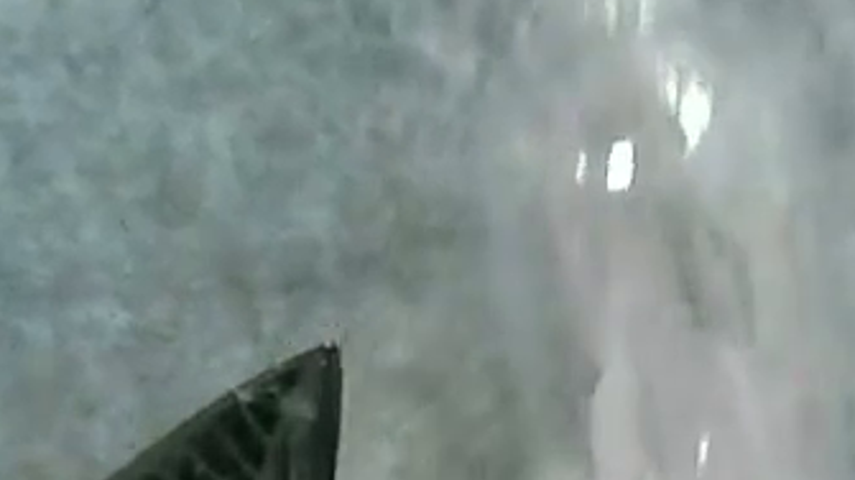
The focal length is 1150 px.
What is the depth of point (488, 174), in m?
0.17
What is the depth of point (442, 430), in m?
0.18
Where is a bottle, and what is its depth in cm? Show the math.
Position in the image: (680, 407)
Edge pixels: (511, 347), (804, 290)
Apparent size = sqrt((804 - 511)**2 + (347 - 290)**2) = 298 px
Physical size ~ 4.6 cm
Distance from the camera = focal length * physical size / apparent size = 1150 * 4.6 / 298 = 17.8 cm
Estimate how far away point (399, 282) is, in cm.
17.3
